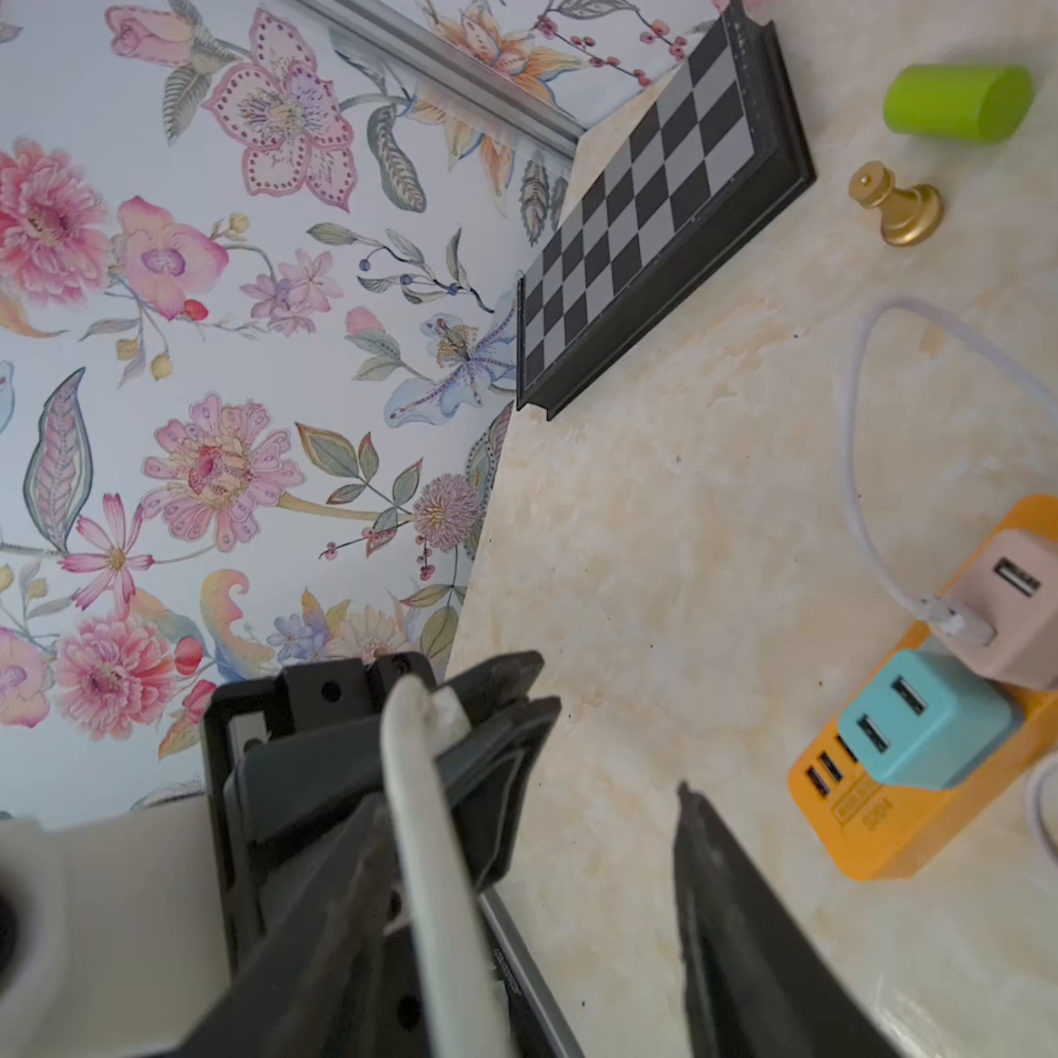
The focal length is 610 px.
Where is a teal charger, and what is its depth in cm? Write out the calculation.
Location: (925, 723)
Edge pixels: (874, 677), (973, 769)
Apparent size = sqrt((973 - 874)^2 + (769 - 677)^2) = 135 px
True size ≈ 4.5 cm
Distance from the camera = focal length * true size / apparent size = 610 * 4.5 / 135 = 20.3 cm
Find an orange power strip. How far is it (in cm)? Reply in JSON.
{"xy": [883, 828], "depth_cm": 24.0}
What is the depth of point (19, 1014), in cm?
10.2
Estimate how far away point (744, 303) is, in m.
0.415
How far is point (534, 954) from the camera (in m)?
0.470
